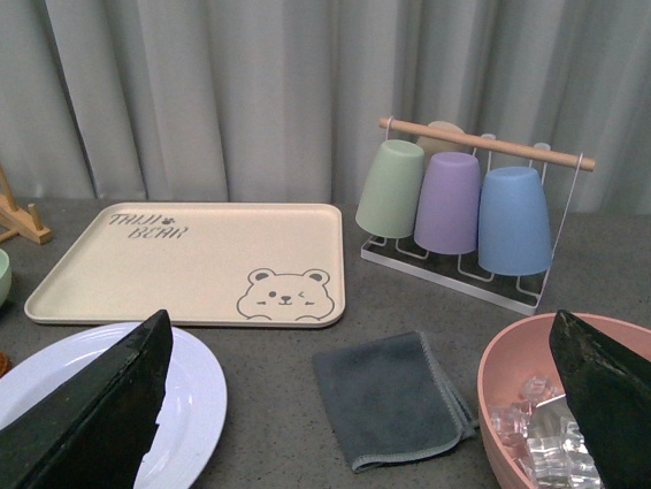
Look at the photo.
Forward distance along the gripper's pointing direction, fingertips to the plate located at (x=191, y=419)? 17.9 centimetres
How far must the end effector travel sideways and vertically to aim directly at the plate located at (x=191, y=419)? 11.4 centimetres to the left, 27.9 centimetres down
Can you tell me the distance from the gripper's fingers to the pink bowl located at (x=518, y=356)? 35.3 centimetres
